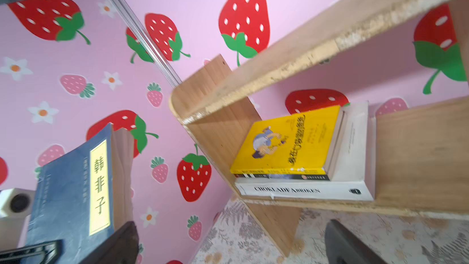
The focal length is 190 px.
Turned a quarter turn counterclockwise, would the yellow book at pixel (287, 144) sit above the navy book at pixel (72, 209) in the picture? yes
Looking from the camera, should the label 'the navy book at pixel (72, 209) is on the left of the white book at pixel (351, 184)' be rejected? no
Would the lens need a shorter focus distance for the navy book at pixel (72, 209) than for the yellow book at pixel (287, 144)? yes
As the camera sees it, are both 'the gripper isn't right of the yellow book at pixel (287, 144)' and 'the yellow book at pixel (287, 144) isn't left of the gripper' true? yes
